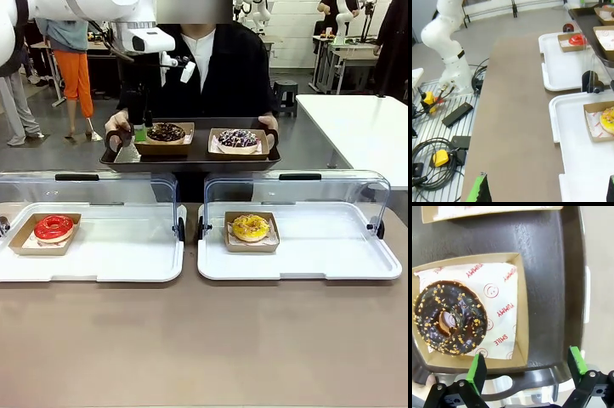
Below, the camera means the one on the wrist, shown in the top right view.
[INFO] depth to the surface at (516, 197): 481 mm
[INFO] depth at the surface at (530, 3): 4128 mm
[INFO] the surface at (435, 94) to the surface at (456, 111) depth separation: 158 mm
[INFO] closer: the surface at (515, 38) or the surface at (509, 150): the surface at (509, 150)
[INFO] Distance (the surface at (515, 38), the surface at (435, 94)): 525 mm
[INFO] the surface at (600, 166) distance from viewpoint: 482 mm
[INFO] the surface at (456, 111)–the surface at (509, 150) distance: 478 mm
